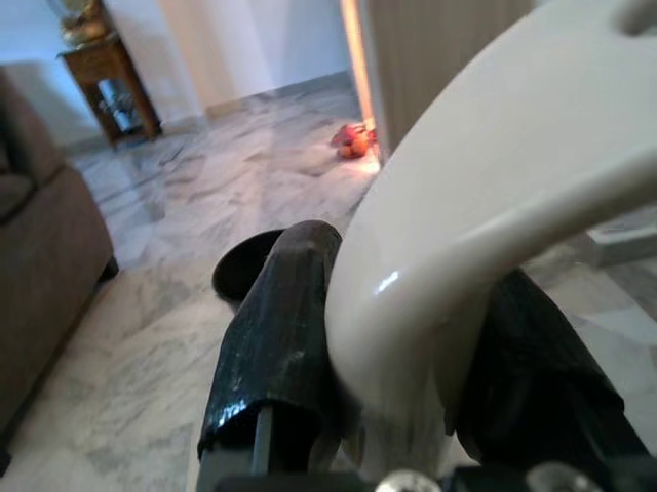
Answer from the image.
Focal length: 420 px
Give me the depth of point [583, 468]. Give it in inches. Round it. 3
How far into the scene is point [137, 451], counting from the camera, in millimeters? 968
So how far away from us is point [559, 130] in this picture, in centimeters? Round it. 6
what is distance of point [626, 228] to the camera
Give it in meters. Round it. 1.02
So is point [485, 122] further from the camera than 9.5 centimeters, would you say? Nope
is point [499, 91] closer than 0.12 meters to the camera Yep
